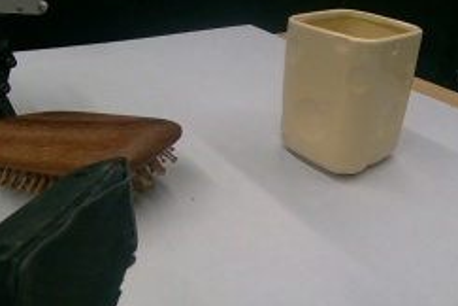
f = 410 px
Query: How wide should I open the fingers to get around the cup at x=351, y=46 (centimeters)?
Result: 9.5cm
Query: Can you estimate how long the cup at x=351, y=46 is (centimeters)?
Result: 13.4cm
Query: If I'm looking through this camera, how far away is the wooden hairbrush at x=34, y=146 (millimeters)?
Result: 253mm
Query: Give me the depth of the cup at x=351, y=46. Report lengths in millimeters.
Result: 264mm
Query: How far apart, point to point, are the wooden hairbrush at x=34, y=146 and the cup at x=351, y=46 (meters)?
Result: 0.209m
